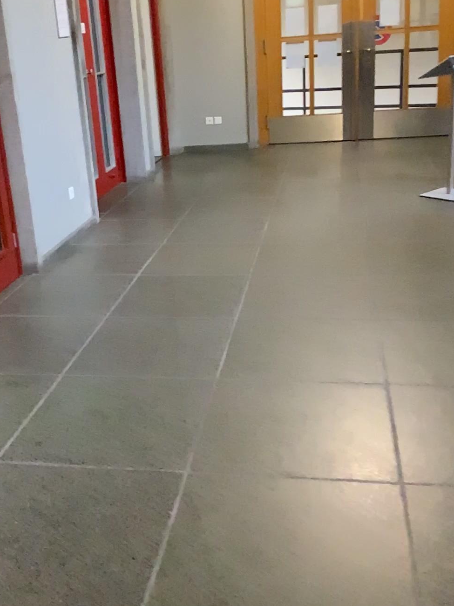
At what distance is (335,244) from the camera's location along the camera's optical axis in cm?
480

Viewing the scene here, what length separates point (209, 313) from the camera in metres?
3.82

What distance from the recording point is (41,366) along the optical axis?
3323 mm

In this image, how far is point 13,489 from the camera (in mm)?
2449

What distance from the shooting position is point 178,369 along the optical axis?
127 inches

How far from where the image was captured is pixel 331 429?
2.72 metres

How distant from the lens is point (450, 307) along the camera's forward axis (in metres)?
3.75

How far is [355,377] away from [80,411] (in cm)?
113

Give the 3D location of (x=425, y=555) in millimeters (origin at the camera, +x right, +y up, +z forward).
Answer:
(537, -681, 2094)

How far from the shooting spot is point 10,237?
173 inches

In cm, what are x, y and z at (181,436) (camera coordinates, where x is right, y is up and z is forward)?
(-17, -48, 271)

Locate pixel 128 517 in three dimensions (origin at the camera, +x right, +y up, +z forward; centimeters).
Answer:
(-30, -65, 230)

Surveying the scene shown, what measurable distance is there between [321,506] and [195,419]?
2.22 ft

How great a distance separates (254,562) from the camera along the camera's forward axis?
2088mm
